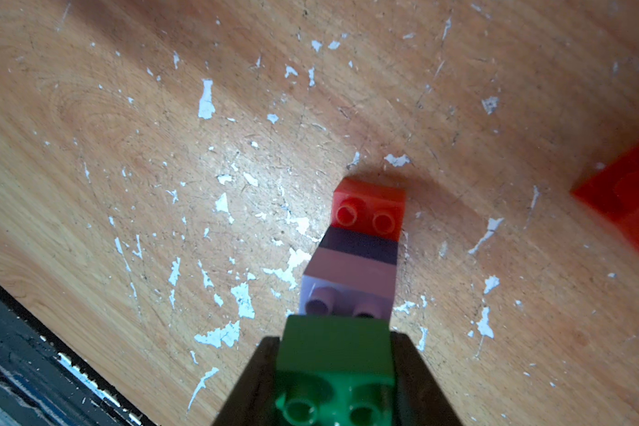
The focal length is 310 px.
To grasp the small red lego brick at pixel x=366, y=205, the gripper must open about 2.1 centimetres.
The distance between the camera and the green brick at pixel x=333, y=371 comes out to 7.0 centimetres.
Measured along its longest side, the small red lego brick at pixel x=366, y=205 is about 3.1 centimetres.
